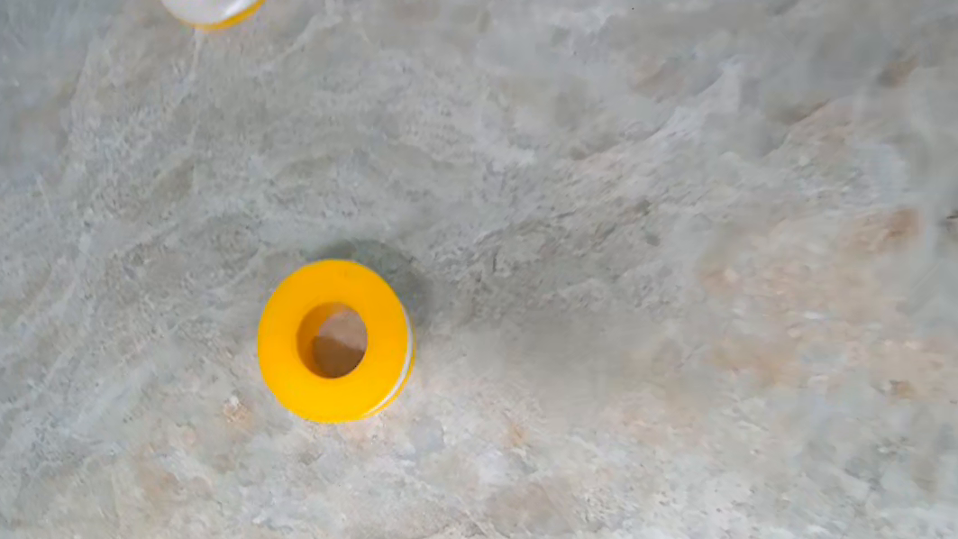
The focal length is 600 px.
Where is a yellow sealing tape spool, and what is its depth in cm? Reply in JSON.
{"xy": [330, 285], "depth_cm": 24.9}
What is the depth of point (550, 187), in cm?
27.0
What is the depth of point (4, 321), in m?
0.28
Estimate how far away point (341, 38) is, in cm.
28.6
